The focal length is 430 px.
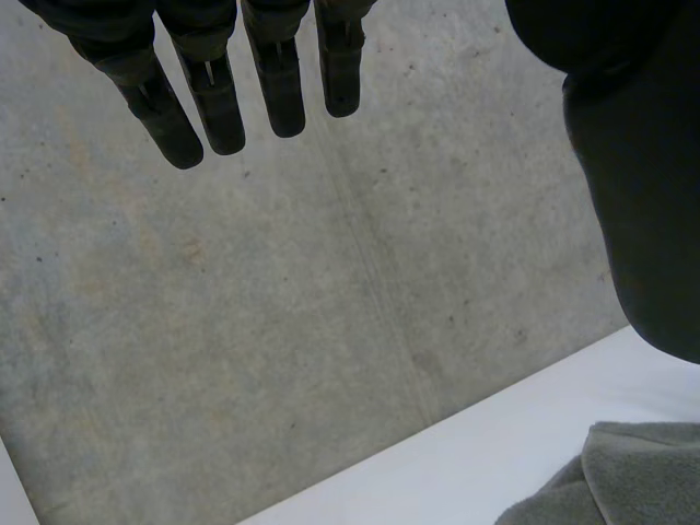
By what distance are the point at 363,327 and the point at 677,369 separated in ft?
1.52

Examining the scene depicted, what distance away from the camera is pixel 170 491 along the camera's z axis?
624mm

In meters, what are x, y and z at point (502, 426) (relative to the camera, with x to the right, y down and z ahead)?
(0.229, 0.242, 0.647)

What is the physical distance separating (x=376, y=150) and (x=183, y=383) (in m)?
0.47

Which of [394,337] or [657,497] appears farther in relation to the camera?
[394,337]

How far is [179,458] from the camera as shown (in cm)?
62.7

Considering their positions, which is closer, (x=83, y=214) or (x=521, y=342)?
(x=83, y=214)

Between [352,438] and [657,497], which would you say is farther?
[352,438]

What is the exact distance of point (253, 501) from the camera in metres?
0.65

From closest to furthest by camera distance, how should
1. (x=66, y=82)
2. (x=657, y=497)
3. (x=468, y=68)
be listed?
(x=657, y=497) → (x=66, y=82) → (x=468, y=68)

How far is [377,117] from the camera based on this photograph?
70.1 centimetres

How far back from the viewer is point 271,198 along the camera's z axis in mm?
660

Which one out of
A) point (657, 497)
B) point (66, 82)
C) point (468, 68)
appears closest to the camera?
point (657, 497)

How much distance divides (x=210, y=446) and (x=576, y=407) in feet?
1.78

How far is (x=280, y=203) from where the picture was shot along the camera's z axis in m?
0.66

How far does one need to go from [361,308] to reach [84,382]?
1.358ft

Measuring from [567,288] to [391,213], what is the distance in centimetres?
35.9

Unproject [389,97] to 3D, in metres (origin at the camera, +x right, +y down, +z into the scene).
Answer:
(0.064, -0.277, 0.705)

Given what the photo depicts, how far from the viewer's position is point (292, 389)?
2.179ft

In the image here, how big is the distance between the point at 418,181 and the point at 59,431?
65.0 cm

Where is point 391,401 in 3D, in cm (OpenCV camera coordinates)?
(6.5, 22.2, 70.0)

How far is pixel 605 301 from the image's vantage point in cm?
79.6

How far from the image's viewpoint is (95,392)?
60.4cm
